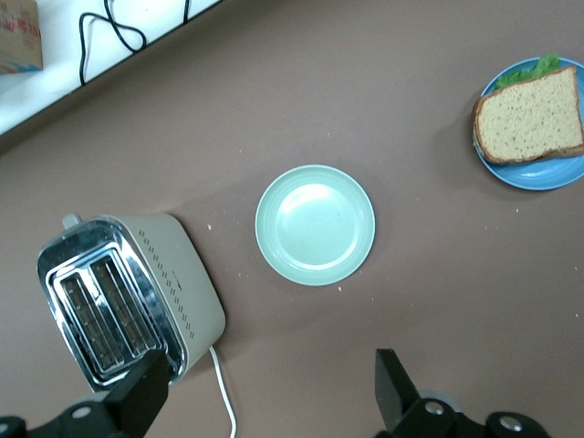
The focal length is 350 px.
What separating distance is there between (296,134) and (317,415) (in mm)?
494

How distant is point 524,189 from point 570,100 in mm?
137

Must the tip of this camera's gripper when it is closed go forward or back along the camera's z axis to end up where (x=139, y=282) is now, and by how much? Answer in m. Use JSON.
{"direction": "forward", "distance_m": 0.295}

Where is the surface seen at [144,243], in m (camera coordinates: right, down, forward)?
(-0.208, 0.028, 0.486)

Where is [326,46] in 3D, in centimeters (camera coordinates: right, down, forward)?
(5.2, -29.4, 58.8)

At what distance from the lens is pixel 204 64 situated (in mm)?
617

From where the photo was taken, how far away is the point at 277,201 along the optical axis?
599 mm

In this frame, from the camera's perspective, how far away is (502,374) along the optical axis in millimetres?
576

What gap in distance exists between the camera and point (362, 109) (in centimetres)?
58.5

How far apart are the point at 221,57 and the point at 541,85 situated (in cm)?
49.9

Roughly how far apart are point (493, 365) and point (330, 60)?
0.572m

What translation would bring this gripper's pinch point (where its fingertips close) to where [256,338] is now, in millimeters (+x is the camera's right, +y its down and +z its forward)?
(-58, 144, 467)

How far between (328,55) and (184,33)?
257 millimetres

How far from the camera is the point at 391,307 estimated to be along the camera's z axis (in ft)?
1.953

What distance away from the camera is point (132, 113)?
2.099 ft

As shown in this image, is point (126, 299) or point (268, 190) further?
point (268, 190)

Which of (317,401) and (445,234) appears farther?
(317,401)

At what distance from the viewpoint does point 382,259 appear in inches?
23.36

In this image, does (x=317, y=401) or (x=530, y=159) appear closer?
(x=530, y=159)

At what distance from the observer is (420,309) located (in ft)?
1.932

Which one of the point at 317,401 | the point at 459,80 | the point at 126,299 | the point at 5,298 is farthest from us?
the point at 5,298

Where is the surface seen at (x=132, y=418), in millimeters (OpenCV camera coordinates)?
(-55, 66, 118)

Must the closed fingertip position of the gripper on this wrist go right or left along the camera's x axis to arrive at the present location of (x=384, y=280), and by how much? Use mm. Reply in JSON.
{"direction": "right", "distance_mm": 161}

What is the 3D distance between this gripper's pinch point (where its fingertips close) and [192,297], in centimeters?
40.3

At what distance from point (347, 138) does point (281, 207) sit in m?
0.160

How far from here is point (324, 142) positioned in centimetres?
59.7

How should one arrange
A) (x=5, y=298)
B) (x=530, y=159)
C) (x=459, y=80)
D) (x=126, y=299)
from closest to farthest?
(x=126, y=299) → (x=530, y=159) → (x=459, y=80) → (x=5, y=298)
